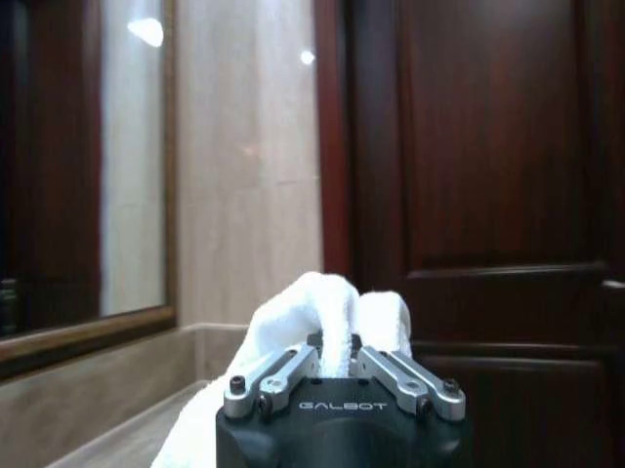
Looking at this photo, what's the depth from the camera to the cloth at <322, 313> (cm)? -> Depth: 20.5 cm.
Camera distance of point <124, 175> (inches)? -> Close to 40.1 in.
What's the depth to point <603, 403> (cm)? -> About 68.8 cm from the camera.
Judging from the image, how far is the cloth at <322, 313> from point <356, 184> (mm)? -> Straight line: 683 mm.
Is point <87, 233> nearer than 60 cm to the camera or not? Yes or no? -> No.
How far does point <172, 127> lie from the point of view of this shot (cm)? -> I'd estimate 82.7 cm.
